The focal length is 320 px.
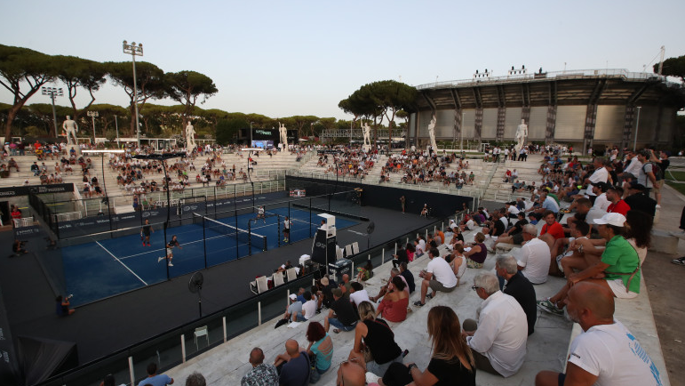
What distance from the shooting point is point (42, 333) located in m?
9.61

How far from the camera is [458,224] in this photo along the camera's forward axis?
60.8ft

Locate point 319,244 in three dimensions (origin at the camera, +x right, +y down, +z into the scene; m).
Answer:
(-0.97, 2.16, 13.47)

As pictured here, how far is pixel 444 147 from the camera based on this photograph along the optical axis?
200 feet

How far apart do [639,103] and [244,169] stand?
59462 mm

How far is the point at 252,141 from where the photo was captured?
2557 inches

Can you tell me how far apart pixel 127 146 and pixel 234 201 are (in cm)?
2259

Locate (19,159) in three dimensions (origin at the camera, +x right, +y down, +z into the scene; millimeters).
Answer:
(-28046, -2890, 27808)

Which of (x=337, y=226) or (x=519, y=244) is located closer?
(x=519, y=244)

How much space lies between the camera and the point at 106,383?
5.54 m

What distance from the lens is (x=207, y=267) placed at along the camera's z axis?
14535 millimetres

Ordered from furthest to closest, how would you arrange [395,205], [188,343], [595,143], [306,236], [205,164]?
[595,143] → [205,164] → [395,205] → [306,236] → [188,343]

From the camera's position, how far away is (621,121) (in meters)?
50.3

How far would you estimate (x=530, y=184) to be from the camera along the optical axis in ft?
79.2

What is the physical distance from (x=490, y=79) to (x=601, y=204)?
5556cm

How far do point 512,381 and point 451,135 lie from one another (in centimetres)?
6570

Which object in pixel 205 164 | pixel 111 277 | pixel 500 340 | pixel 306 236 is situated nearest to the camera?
pixel 500 340

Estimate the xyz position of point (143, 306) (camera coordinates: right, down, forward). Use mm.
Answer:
(-6947, 3959, 11193)

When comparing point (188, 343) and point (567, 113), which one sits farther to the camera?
point (567, 113)

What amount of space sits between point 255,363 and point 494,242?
8.69 metres

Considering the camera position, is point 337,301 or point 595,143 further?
point 595,143

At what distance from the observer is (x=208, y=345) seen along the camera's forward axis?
7.97 metres

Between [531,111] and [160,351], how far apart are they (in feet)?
209
